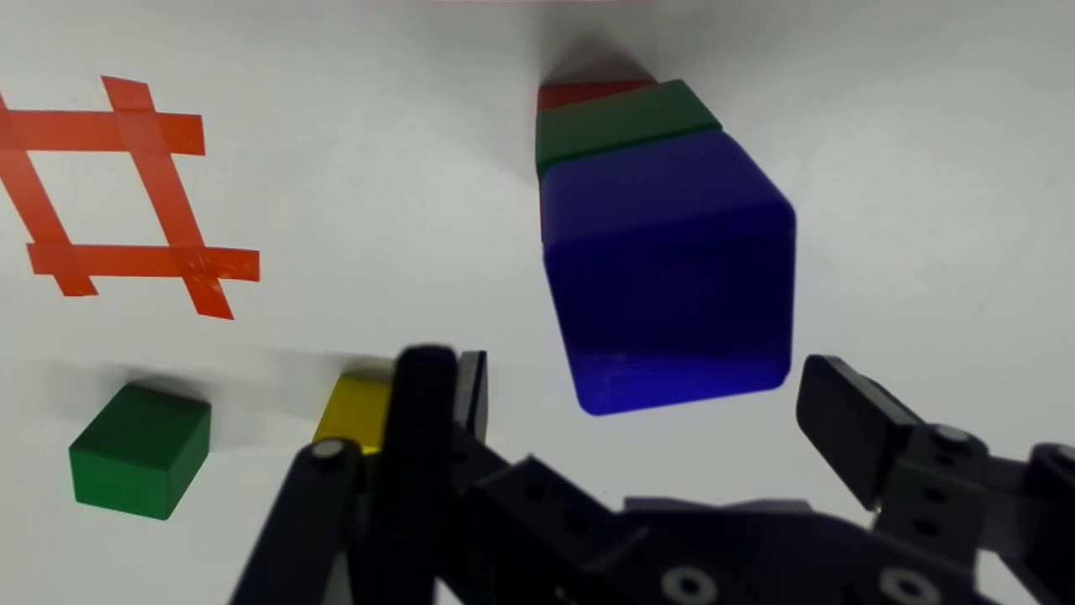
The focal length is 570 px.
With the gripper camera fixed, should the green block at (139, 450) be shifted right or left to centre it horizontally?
Right
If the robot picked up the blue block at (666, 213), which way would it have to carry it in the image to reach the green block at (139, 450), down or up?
Down
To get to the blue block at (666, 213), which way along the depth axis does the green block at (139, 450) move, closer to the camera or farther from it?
Closer
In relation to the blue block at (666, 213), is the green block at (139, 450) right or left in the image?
Left
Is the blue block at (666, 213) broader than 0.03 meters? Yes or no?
Yes
